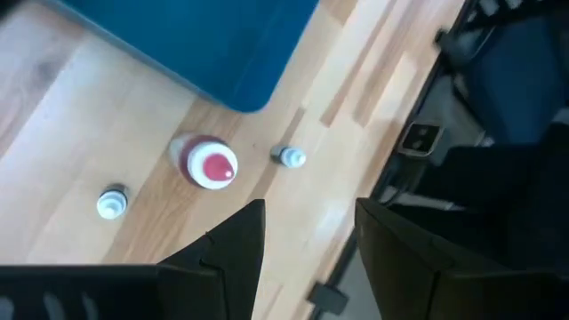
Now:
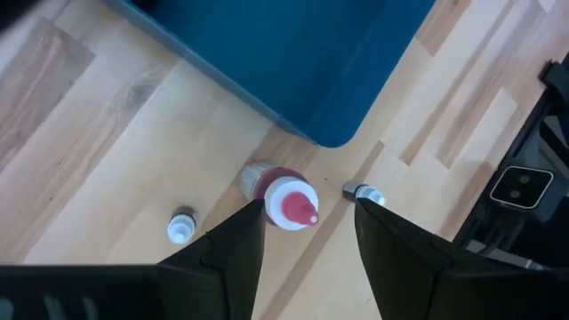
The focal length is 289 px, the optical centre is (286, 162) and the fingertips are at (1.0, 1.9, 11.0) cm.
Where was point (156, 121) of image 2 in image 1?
[70, 99]
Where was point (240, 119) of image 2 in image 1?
[162, 93]
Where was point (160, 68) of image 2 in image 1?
[65, 43]
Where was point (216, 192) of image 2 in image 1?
[146, 166]
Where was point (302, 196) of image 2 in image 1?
[220, 157]
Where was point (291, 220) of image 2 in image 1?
[212, 180]
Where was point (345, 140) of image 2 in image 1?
[261, 105]
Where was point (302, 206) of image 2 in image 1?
[221, 166]
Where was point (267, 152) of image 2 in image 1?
[193, 123]
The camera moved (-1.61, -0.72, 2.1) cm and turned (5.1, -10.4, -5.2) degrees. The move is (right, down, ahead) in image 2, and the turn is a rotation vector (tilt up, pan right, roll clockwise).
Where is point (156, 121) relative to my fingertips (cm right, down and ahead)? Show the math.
In image 1: (70, 99)
Lens distortion: small
Corrected for the turn = (70, 99) rotated by (-5.1, 10.4, 5.2) degrees = (150, 116)
Parallax in x = 150 - 156 = -6 px, too small to triangulate
Depth ≈ 21.7 cm
Right of the camera = (x - centre x) · depth / focal length = (156 - 286) · 21.7 / 289 = -9.8 cm
Down from the camera = (y - centre y) · depth / focal length = (121 - 162) · 21.7 / 289 = -3.1 cm
Offset = (right, down, depth) - fingertips = (-9.8, -3.1, 21.7) - (1.0, 1.9, 11.0) = (-10.8, -5.0, 10.7) cm
Between the fingers? no
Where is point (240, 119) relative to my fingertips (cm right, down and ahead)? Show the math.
In image 1: (162, 93)
Lens distortion: small, but the shift is too small to rely on once the turn is undone
Depth ≈ 23.4 cm
Right of the camera = (x - centre x) · depth / focal length = (240 - 286) · 23.4 / 289 = -3.7 cm
Down from the camera = (y - centre y) · depth / focal length = (119 - 162) · 23.4 / 289 = -3.5 cm
Offset = (right, down, depth) - fingertips = (-3.7, -3.5, 23.4) - (1.0, 1.9, 11.0) = (-4.7, -5.4, 12.4) cm
Between the fingers? no
